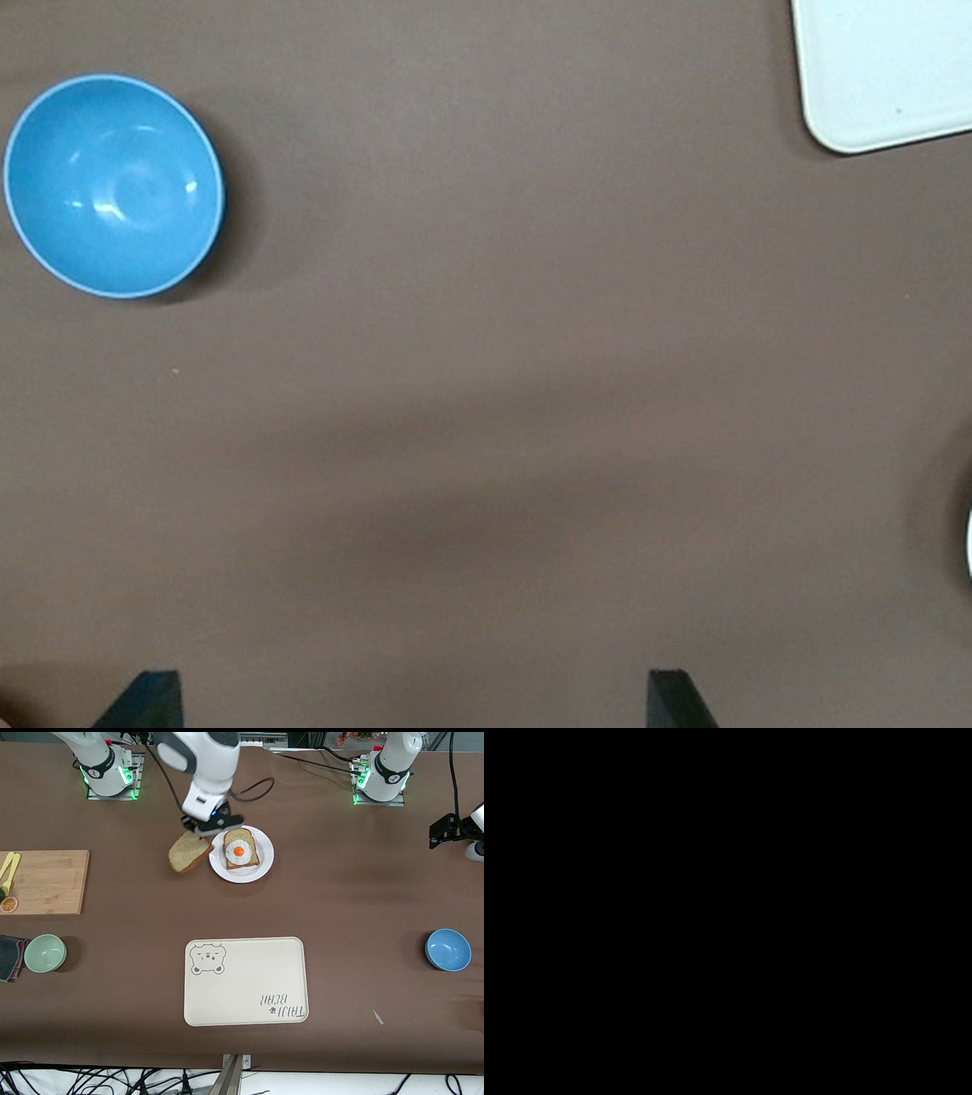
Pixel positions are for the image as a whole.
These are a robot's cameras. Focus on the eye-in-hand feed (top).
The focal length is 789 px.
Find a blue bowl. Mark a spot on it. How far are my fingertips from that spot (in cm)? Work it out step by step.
Where the fingertips would meet: at (417, 686), depth ≈ 16.4 cm
Blue bowl: at (114, 187), depth ≈ 52.5 cm
Ahead = object depth - fingertip depth = 52.5 - 16.4 = 36.1 cm
Right of the fingertips ≈ -22.6 cm
Down from the fingertips ≈ -19.9 cm
Straight-line distance = √(ahead² + right² + down²) = √(36.1² + (-22.6)² + (-19.9)²) = 47.0 cm
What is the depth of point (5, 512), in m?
0.583
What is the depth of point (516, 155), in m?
0.534
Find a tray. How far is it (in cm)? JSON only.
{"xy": [949, 17], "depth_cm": 51.8}
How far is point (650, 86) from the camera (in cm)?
52.6
